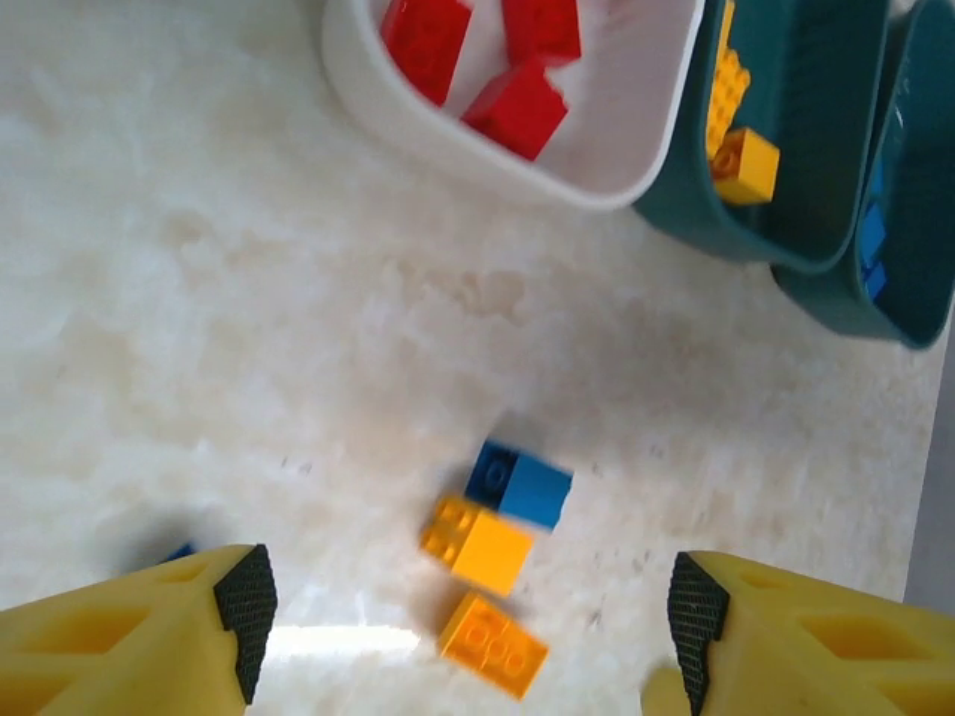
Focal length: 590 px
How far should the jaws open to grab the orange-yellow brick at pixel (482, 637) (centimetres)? about 3.1 centimetres
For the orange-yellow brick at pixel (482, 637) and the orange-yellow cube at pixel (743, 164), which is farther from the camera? the orange-yellow cube
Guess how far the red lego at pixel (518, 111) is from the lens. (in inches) about 10.5 inches
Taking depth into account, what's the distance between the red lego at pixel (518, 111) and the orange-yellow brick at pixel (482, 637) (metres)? about 0.254 metres
